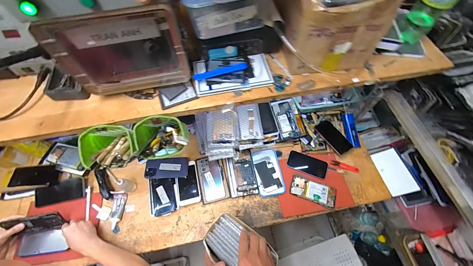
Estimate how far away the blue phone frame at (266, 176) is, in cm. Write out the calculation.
Edges: (263, 149), (273, 195)
Real span across the line of sight: about 18.1 cm
Span in the image = sqrt((273 - 263)^2 + (195 - 149)^2) = 47 px
Focal length: about 200 px
Distance = focal length * real span / span in the image = 200 * 18.1 / 47 = 77.0 cm
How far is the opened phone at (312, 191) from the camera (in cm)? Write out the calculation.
Edges: (291, 183), (335, 199)
Real span across the line of sight: about 16.8 cm
Span in the image = sqrt((335 - 291)^2 + (199 - 183)^2) = 47 px
Distance = focal length * real span / span in the image = 200 * 16.8 / 47 = 71.5 cm
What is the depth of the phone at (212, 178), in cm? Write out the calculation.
Edges: (206, 157), (213, 202)
Real span across the line of sight: about 16.6 cm
Span in the image = sqrt((213 - 206)^2 + (202 - 157)^2) = 46 px
Distance = focal length * real span / span in the image = 200 * 16.6 / 46 = 72.2 cm
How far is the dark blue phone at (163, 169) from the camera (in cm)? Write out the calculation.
Edges: (144, 169), (188, 167)
Real span across the line of sight: about 16.2 cm
Span in the image = sqrt((188 - 144)^2 + (169 - 167)^2) = 44 px
Distance = focal length * real span / span in the image = 200 * 16.2 / 44 = 73.6 cm
